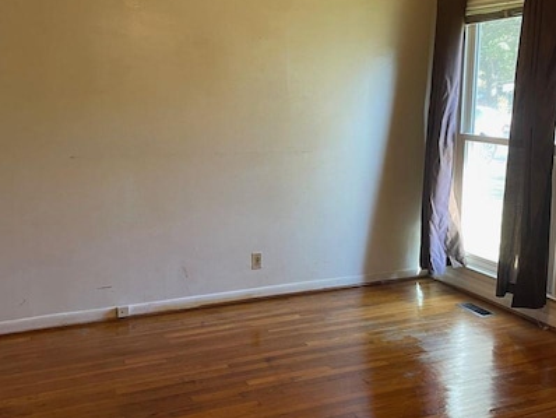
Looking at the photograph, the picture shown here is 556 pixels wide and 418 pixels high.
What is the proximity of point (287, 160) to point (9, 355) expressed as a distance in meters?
2.01

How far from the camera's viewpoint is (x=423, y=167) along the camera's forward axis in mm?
4704

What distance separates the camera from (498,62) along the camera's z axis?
420cm

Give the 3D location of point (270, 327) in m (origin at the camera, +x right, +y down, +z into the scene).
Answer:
(-0.04, 0.70, 3.89)

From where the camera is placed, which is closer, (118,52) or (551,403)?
(551,403)

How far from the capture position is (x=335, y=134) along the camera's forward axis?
174 inches

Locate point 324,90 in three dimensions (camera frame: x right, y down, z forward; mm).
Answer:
(313, -793, 4326)

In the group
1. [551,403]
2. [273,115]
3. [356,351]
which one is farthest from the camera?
[273,115]

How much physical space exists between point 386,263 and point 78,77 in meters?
2.48

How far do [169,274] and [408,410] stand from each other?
1816 mm

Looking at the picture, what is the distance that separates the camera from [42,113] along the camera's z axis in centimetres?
363

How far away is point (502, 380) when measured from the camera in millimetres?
3198

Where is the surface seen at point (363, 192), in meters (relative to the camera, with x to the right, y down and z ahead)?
(0.61, -0.12, 4.59)

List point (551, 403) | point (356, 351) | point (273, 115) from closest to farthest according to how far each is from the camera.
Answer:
point (551, 403)
point (356, 351)
point (273, 115)

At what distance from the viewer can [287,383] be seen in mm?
3166

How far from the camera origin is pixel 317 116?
4.34m

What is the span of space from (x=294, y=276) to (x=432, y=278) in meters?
1.10

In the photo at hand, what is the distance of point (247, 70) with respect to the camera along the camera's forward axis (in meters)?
4.08

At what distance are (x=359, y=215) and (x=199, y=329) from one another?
144 cm

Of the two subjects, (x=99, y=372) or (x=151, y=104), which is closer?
(x=99, y=372)

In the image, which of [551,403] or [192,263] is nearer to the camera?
[551,403]

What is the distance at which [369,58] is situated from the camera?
14.5 feet

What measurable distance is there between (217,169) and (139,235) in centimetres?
63
